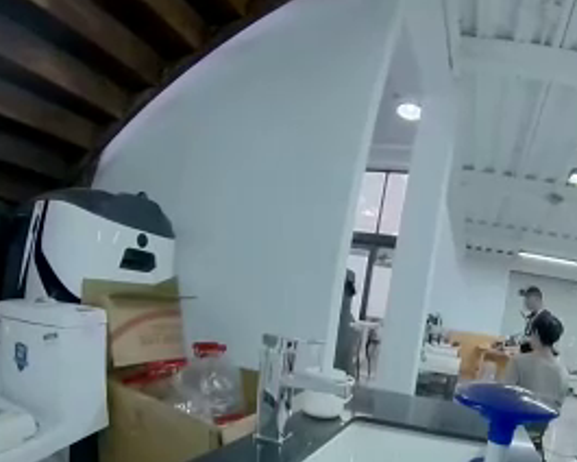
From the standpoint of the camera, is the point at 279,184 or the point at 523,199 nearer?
the point at 279,184

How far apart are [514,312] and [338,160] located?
11.920 ft

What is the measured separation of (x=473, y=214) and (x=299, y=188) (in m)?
3.552

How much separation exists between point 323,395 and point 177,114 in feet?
5.534

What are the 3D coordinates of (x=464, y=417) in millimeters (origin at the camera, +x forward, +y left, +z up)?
(621, -400, -441)

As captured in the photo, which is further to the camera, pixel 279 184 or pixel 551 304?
pixel 551 304

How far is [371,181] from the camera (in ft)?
20.139

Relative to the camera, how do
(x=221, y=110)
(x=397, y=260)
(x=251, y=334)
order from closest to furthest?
(x=251, y=334) → (x=221, y=110) → (x=397, y=260)

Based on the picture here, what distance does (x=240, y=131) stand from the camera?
164.4cm

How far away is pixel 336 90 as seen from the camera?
4.940ft

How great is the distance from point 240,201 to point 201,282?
375 mm

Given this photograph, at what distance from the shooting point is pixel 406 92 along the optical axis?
3358 mm

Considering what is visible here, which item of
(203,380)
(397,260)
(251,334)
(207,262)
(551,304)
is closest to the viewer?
(203,380)

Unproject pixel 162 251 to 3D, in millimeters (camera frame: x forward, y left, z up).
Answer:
(1462, 519, -67)

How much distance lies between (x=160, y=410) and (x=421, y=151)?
6.694 feet

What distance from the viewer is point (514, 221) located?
12.274ft

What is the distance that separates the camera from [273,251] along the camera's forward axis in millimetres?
1400

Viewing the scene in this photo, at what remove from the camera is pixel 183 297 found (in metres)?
1.384

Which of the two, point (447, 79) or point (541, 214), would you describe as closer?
point (447, 79)

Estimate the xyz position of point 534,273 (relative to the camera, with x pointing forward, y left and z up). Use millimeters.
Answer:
(3511, -3145, -380)

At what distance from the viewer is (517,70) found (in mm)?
1715

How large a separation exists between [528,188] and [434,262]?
2.259m

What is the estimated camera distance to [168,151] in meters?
1.814
